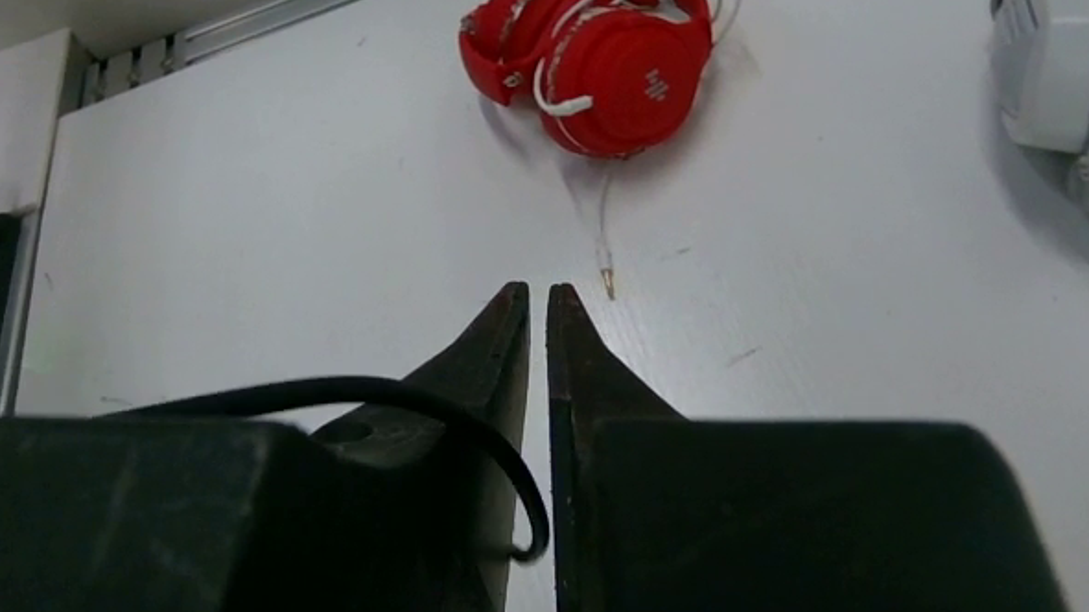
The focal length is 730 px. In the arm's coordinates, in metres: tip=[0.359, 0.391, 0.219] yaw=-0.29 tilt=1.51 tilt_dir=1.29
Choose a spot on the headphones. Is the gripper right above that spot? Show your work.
Headphones: at (608, 41)
Going straight down, the gripper lands at: (632, 526)
Error right in the image ≈ 0.006 m (as if seen from straight overhead; perspective puts the point's pixel left of the landing spot)
Error up in the image ≈ 0.214 m
Image right, in the arm's axes = (cos(yaw), sin(yaw)) = (cos(-0.29), sin(-0.29)) = (0.958, -0.286)
Image up, in the arm's axes = (-sin(yaw), cos(yaw)) = (0.286, 0.958)
Move = error right × image right + error up × image up = 0.006 × (0.958, -0.286) + 0.214 × (0.286, 0.958) = (0.067, 0.203) m
Goal = tip + move = (0.359, 0.391) + (0.067, 0.203) = (0.426, 0.594) m
Distance to move = √(0.067² + 0.203²) = 0.214 m
Lined up (within 0.02 m)? 0.214 ≥ 0.02, so no
